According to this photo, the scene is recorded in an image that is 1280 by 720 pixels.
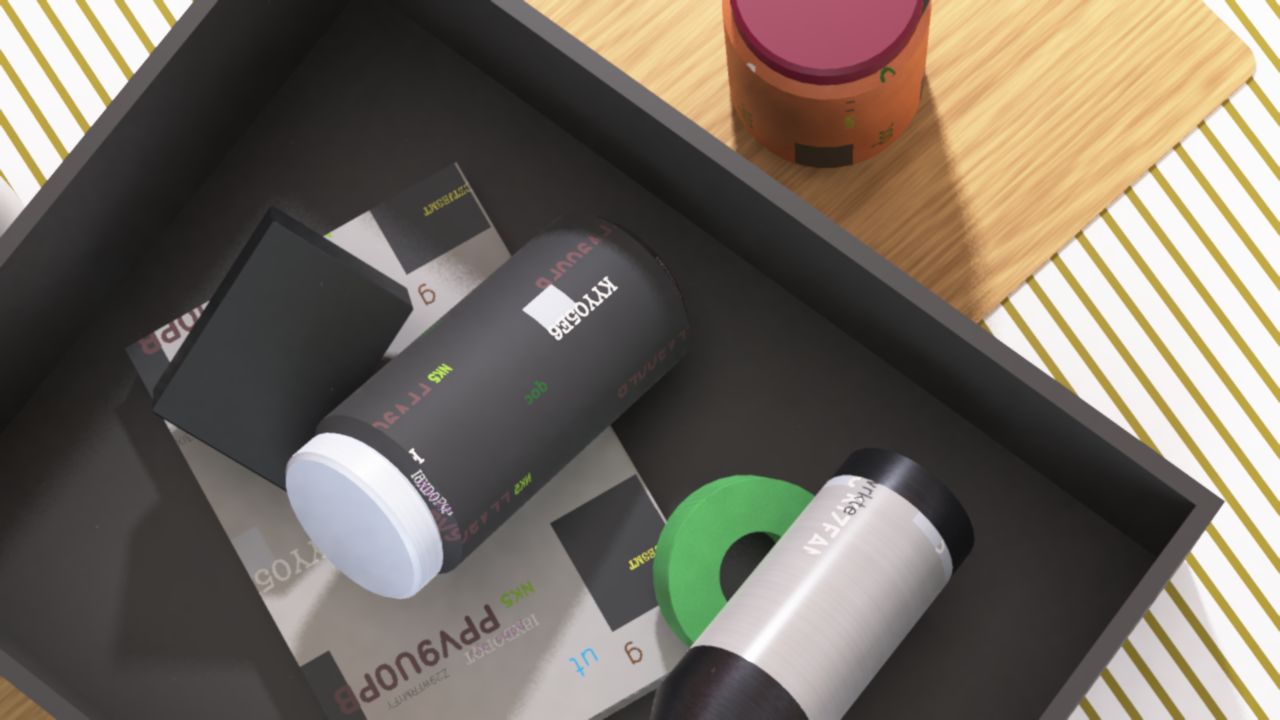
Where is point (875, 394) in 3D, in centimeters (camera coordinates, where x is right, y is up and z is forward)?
(9.0, -1.3, 122.4)

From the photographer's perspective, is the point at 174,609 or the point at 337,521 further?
the point at 174,609

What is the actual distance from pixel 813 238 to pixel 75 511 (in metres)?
0.314

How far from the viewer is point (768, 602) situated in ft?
3.619

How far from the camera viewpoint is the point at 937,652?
1200 millimetres

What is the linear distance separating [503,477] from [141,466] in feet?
0.583

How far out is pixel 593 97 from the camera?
3.833 feet

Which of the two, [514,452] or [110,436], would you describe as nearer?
[514,452]

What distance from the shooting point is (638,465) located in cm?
122.3

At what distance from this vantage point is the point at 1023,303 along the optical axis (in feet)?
4.046

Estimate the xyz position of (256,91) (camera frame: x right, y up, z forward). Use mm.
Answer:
(-149, 104, 1243)

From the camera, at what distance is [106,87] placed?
127.3 cm

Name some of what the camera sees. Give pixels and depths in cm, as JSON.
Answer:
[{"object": "box", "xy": [280, 346], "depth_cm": 116.1}]

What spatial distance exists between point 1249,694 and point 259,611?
37.5 centimetres

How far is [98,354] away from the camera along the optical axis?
1.244 m

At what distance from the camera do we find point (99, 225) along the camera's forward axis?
1.189 meters

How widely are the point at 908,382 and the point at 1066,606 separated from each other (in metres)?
0.104
